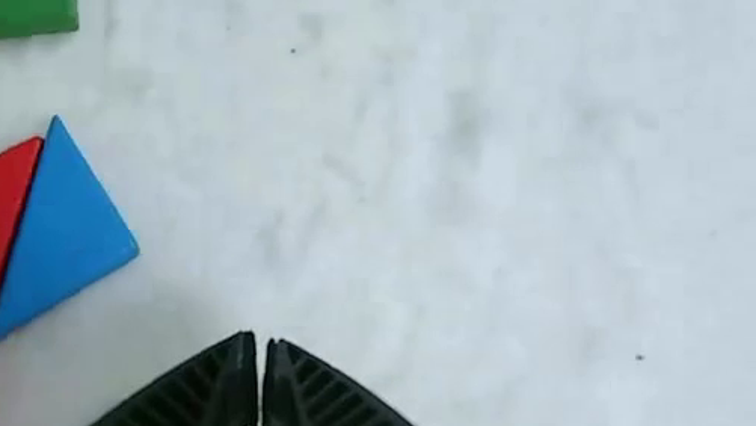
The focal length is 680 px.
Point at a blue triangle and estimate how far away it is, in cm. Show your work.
Pixel: (64, 231)
Endpoints: (20, 228), (128, 261)
Span in the image = √((128 − 20)² + (261 − 228)²) = 113 px
Real span ≈ 3.0 cm
Distance = focal length × real span / span in the image = 680 × 3.0 / 113 = 18.1 cm
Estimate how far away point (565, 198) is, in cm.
22.8
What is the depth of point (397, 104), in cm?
22.6
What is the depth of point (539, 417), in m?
0.212
